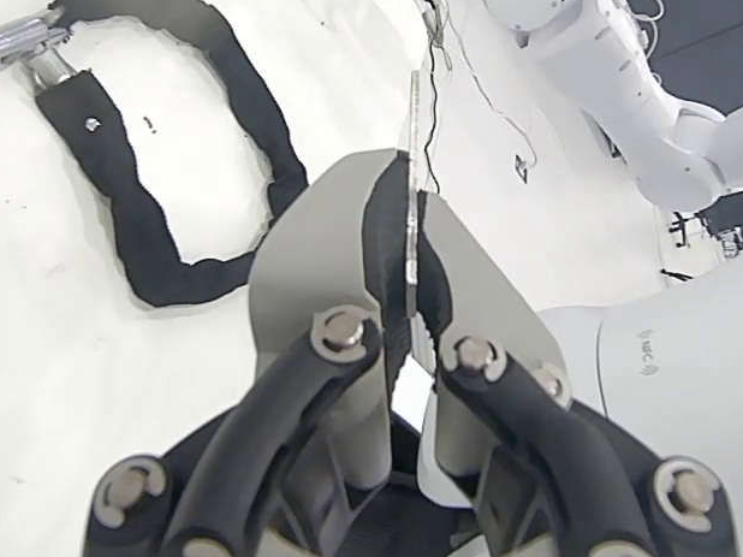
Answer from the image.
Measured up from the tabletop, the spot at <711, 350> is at 24.0 cm.
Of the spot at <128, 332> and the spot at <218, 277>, the spot at <218, 277> is higher.
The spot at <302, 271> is 22.2 cm above the tabletop.
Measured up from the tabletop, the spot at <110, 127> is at 1.7 cm.
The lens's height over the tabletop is 29.3 cm.
